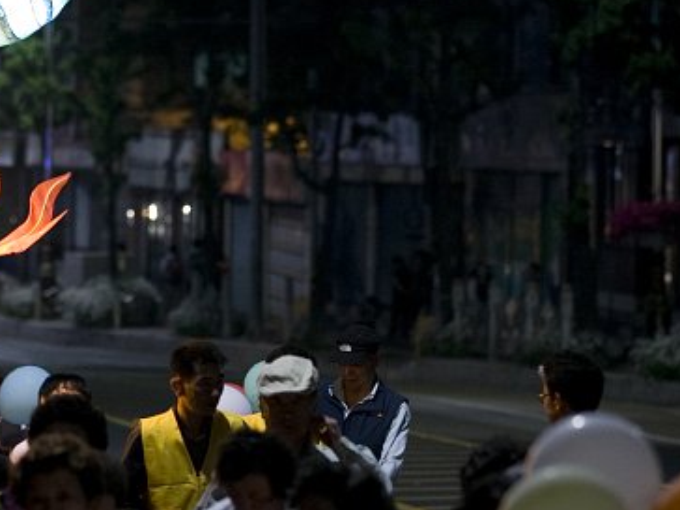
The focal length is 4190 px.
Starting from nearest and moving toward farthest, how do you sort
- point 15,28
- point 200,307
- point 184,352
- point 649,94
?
1. point 184,352
2. point 15,28
3. point 649,94
4. point 200,307

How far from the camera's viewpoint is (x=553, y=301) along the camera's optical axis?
74368 millimetres

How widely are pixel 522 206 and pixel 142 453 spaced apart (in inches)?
2566

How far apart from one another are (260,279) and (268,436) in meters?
56.6

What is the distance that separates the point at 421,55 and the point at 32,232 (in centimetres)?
4874

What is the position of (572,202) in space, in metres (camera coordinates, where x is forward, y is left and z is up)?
(63.95, -3.54, 0.80)

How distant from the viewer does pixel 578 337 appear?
5586cm

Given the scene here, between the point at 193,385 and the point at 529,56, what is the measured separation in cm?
6359

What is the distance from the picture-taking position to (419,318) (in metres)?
64.3

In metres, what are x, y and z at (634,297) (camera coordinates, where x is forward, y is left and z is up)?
(70.04, -4.90, -0.72)

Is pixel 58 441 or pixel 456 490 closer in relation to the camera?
pixel 58 441

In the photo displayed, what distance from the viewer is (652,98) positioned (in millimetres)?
60807

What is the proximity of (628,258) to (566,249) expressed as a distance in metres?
3.14

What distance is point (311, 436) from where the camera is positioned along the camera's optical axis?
14382 mm

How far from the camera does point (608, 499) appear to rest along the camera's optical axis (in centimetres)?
817

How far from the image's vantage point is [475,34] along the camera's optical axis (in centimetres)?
7126

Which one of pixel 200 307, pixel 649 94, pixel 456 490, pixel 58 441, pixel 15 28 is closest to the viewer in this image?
pixel 58 441

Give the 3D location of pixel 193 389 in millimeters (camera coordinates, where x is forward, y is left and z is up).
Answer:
(14565, 510, -468)

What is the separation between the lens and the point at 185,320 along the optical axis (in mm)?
71664

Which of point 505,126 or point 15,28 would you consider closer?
point 15,28

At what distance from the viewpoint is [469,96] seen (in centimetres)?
7110

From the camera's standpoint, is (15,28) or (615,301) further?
(615,301)

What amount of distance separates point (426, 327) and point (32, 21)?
126 feet
